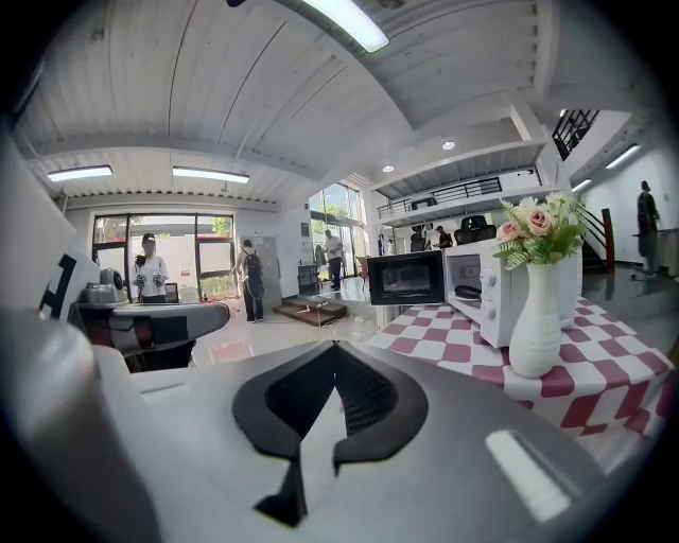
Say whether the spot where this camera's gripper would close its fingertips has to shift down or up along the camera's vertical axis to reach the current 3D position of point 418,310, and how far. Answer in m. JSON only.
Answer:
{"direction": "down", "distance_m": 0.145}

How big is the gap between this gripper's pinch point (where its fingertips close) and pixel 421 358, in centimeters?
33.0

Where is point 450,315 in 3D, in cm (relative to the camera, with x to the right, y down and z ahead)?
(42.7, 19.2, 51.3)

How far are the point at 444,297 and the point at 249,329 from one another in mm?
2905

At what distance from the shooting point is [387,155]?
215.2 cm

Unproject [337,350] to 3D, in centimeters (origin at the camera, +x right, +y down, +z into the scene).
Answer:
(0.1, 5.6, 9.7)

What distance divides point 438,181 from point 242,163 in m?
2.925

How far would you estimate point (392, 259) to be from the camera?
71.5 centimetres

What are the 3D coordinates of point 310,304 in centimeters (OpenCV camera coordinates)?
(-54.0, 83.1, 321.0)

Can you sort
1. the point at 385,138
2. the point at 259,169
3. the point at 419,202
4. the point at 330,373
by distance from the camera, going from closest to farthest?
the point at 330,373
the point at 419,202
the point at 385,138
the point at 259,169

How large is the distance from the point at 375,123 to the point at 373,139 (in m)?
0.342

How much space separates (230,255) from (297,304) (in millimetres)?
2118

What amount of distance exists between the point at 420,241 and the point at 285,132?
2.680 meters

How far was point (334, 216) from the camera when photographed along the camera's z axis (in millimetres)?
5529

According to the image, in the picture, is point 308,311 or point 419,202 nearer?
point 419,202

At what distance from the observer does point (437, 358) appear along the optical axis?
29.4 centimetres

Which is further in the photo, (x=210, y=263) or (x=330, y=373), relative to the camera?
(x=210, y=263)

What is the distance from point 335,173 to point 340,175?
0.113 m

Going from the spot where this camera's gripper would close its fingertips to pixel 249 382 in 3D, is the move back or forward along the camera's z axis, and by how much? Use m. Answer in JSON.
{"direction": "back", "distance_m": 0.054}

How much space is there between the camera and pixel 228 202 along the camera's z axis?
326.8 centimetres

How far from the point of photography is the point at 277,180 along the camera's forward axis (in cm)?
300.9

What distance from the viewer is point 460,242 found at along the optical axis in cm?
166.8

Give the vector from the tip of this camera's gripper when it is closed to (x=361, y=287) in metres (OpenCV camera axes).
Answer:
(0.645, 0.555, 3.987)

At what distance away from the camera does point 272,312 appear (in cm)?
345.2

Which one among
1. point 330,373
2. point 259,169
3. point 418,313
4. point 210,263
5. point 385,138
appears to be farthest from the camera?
point 210,263

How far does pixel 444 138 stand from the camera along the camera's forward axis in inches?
130.04

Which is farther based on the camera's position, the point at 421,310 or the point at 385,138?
the point at 385,138
